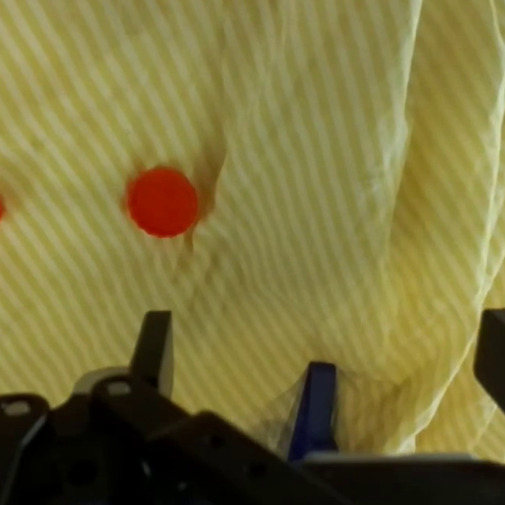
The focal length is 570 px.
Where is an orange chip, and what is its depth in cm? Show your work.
Location: (161, 201)
Edge pixels: (127, 202), (198, 202)
Size in the image = 198 - 127 = 71 px
True size: about 3.1 cm
Depth = focal length * true size / size in the image = 570 * 3.1 / 71 = 24.9 cm
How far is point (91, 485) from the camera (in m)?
0.12
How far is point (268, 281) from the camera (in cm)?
27.2
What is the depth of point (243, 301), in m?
0.28
